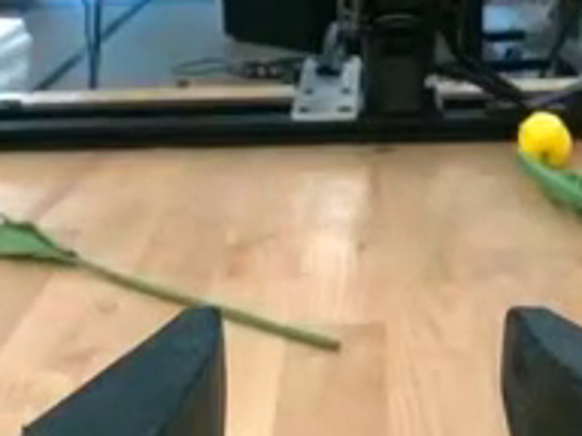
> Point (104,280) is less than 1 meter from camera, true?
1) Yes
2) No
1)
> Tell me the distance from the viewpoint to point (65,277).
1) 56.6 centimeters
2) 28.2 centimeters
1)
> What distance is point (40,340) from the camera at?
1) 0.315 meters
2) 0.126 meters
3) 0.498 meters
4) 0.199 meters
3)
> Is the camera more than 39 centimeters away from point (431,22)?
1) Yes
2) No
1)
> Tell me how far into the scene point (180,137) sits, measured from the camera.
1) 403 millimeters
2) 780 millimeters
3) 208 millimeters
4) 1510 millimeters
2)
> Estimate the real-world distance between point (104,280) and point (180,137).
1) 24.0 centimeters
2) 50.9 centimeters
1)
